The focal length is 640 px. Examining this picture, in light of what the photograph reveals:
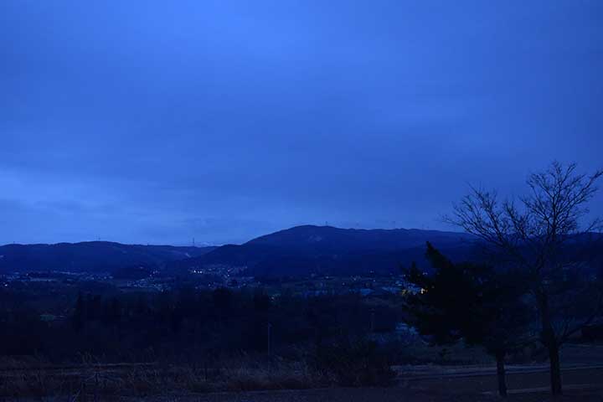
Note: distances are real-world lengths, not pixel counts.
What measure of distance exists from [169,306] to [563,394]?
52243 mm

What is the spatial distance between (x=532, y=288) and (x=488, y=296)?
1.73 meters

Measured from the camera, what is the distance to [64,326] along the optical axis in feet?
166

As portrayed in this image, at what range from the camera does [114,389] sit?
15.9 metres

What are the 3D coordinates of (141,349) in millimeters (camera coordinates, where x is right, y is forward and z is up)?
(-10900, 43500, -10103)

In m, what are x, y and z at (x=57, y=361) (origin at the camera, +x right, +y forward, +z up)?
(-11.12, 29.16, -7.31)

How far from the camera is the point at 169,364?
20609mm

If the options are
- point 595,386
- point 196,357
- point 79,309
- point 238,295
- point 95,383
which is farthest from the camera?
point 238,295

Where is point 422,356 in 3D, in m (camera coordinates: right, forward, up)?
(8.81, 46.59, -11.31)

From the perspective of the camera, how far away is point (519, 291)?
17156 mm

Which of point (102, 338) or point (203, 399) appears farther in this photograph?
point (102, 338)

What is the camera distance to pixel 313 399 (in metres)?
14.6

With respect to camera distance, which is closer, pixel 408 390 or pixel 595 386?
pixel 408 390

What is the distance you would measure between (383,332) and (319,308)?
9571mm

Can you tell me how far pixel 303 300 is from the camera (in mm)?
70812

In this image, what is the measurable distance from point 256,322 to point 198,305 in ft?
49.5

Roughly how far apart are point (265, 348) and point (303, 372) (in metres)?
32.8

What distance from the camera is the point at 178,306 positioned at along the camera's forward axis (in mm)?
65625

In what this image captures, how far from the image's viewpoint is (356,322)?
40.7 metres

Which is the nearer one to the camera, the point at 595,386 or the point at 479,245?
the point at 479,245

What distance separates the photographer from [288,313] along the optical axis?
200ft

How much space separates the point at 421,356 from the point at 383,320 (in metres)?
17.4

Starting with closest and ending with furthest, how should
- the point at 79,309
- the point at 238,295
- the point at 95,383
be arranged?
the point at 95,383
the point at 79,309
the point at 238,295
